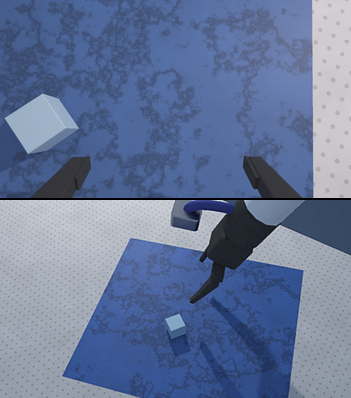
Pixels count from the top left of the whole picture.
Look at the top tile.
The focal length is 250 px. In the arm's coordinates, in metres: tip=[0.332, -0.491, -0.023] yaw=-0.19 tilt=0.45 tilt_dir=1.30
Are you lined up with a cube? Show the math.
Cube: at (41, 124)
Spot straight below the gripper: (165, 153)
Gap right in the image ≈ -0.076 m
Gap up in the image ≈ 0.021 m
Image right, in the arm's axes = (cos(yaw), sin(yaw)) = (cos(-0.19), sin(-0.19)) = (0.982, -0.189)
Image up, in the arm's axes = (-sin(yaw), cos(yaw)) = (0.189, 0.982)
Move = gap right × image right + gap up × image up = -0.076 × (0.982, -0.189) + 0.021 × (0.189, 0.982) = (-0.071, 0.035) m
Goal = tip + move = (0.332, -0.491) + (-0.071, 0.035) = (0.261, -0.456) m
Distance to move = √((-0.071)² + 0.035²) = 0.079 m
Lined up (within 0.02 m)? 0.079 ≥ 0.02, so no
